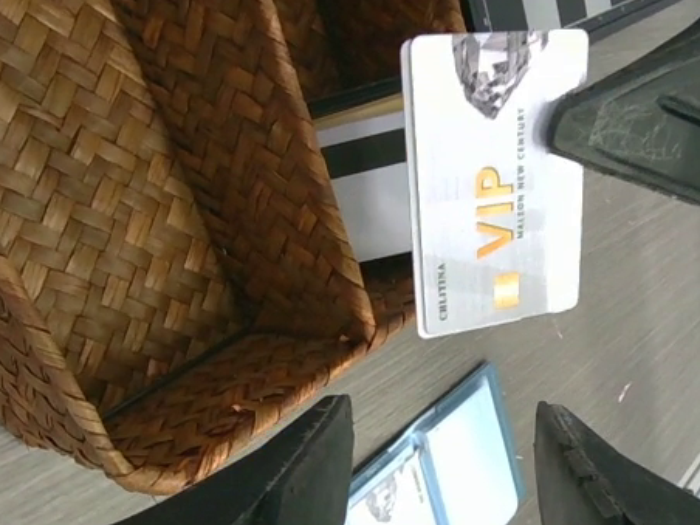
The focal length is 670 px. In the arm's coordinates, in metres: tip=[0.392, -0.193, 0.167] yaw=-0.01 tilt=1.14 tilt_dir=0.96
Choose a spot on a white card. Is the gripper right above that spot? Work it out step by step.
White card: pixel (494, 189)
Spot straight below the gripper: (126, 370)
Gap right in the picture ≈ 0.046 m
Gap up in the picture ≈ 0.057 m
Picture right, in the arm's axes = (cos(yaw), sin(yaw)) = (cos(-0.01), sin(-0.01)) = (1.000, -0.010)
Picture up, in the arm's axes = (-sin(yaw), cos(yaw)) = (0.010, 1.000)
Move = gap right × picture right + gap up × picture up = 0.046 × (1.000, -0.010) + 0.057 × (0.010, 1.000) = (0.047, 0.057) m
New position = tip + move = (0.392, -0.193) + (0.047, 0.057) = (0.439, -0.136) m
Length of the move = √(0.047² + 0.057²) = 0.074 m
Lined up (within 0.02 m)? 0.074 ≥ 0.02, so no
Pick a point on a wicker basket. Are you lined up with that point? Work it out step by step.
Wicker basket: pixel (53, 96)
Spot straight below the gripper: (126, 370)
Gap right in the picture ≈ -0.026 m
Gap up in the picture ≈ 0.094 m
Picture right, in the arm's axes = (cos(yaw), sin(yaw)) = (cos(-0.01), sin(-0.01)) = (1.000, -0.010)
Picture up, in the arm's axes = (-sin(yaw), cos(yaw)) = (0.010, 1.000)
Move = gap right × picture right + gap up × picture up = -0.026 × (1.000, -0.010) + 0.094 × (0.010, 1.000) = (-0.025, 0.094) m
New position = tip + move = (0.392, -0.193) + (-0.025, 0.094) = (0.367, -0.099) m
Length of the move = √((-0.025)² + 0.094²) = 0.097 m
Lined up (within 0.02 m)? 0.097 ≥ 0.02, so no
